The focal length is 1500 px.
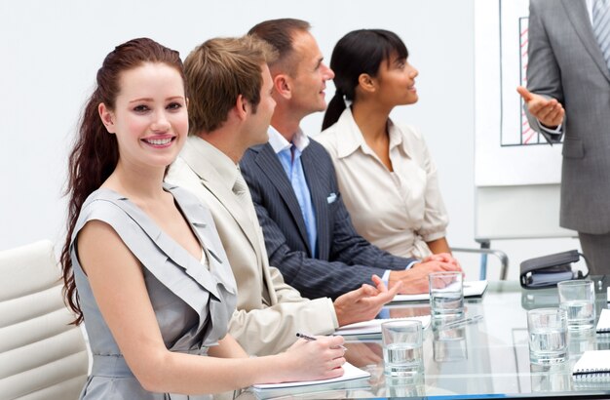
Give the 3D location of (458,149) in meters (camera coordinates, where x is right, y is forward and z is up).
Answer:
(0.79, 7.73, 0.26)

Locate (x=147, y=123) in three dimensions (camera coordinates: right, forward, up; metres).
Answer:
(-0.29, 2.72, 0.14)

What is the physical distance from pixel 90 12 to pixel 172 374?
192 inches

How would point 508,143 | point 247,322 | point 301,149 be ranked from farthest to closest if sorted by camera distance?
point 508,143 → point 301,149 → point 247,322

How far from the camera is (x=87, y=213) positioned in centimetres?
261

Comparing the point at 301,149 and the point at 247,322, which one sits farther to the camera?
the point at 301,149

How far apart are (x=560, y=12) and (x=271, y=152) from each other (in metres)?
1.25

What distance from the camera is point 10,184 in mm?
7031

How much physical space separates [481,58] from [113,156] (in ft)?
11.6

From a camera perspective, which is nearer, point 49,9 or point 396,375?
point 396,375

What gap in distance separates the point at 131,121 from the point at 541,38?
2.68 m

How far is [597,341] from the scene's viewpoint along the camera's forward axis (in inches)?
113

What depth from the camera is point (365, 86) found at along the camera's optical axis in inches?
209

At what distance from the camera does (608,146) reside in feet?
16.6

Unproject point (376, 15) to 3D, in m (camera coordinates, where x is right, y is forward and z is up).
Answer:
(0.36, 7.61, 0.94)

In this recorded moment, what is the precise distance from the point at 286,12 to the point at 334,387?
204 inches

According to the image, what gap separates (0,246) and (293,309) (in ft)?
13.0

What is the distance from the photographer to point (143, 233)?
266 cm

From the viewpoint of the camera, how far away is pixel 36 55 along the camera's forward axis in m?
7.07

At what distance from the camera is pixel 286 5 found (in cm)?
754

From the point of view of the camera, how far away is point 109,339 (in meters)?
2.64

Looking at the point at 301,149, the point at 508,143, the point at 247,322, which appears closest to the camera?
the point at 247,322

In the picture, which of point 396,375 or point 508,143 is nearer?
point 396,375
